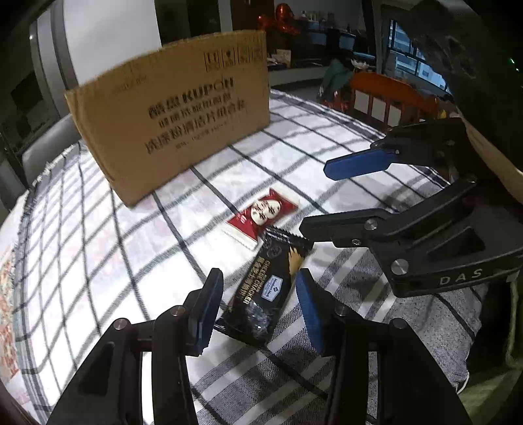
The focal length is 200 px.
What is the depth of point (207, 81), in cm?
17.0
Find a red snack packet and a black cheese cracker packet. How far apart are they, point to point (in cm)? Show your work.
Red snack packet: pixel (247, 225), depth: about 16.4 cm
Black cheese cracker packet: pixel (249, 319), depth: about 12.4 cm
Gap in the image plane: about 6.3 cm
Depth gap = 16.4 - 12.4 = 4.0 cm
Total distance = sqrt(gap in the image plane^2 + depth gap^2) = sqrt(6.3^2 + 4.0^2) = 7.5 cm
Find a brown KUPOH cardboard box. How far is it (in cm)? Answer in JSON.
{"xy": [160, 112], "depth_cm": 15.9}
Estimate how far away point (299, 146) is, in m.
0.252
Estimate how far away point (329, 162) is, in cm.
14.8
